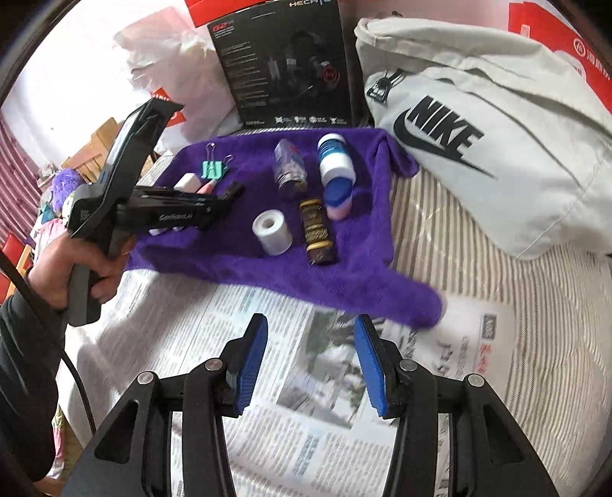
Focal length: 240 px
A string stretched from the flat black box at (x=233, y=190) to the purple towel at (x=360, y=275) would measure 19.2 cm.
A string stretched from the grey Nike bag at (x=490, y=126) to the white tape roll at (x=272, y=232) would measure 21.3 cm.
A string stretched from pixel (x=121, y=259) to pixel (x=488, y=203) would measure 33.9 cm.
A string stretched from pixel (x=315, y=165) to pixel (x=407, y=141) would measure 11.7 cm.
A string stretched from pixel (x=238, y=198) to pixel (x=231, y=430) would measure 24.7 cm.
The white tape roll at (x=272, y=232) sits 19.5 cm from the camera.
